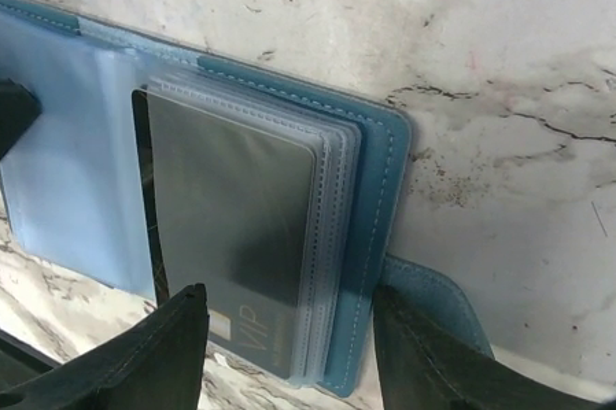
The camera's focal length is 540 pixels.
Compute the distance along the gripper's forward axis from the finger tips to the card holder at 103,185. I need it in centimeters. 4.3
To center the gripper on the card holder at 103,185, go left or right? left
